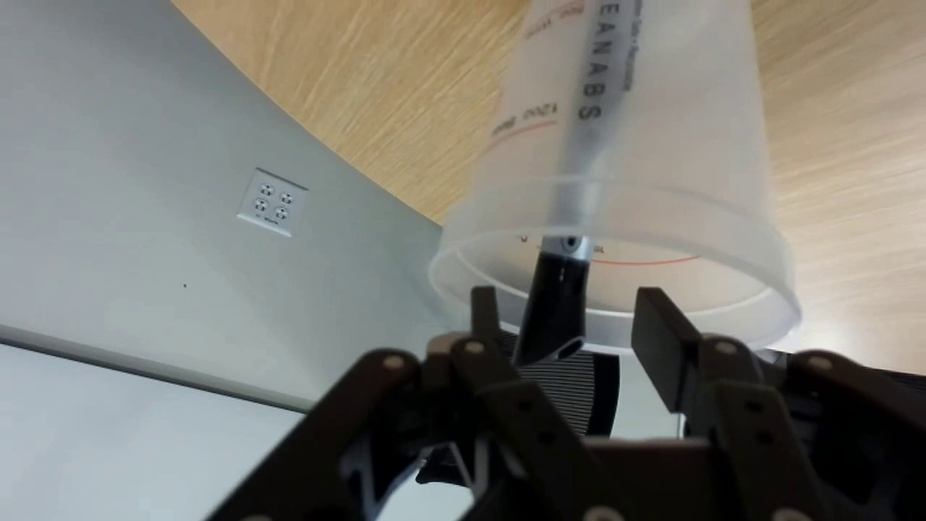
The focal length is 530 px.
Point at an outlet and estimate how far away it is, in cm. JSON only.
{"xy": [275, 196], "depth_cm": 117.9}
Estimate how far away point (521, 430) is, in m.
0.090
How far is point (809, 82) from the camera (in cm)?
20.3
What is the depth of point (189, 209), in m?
1.078
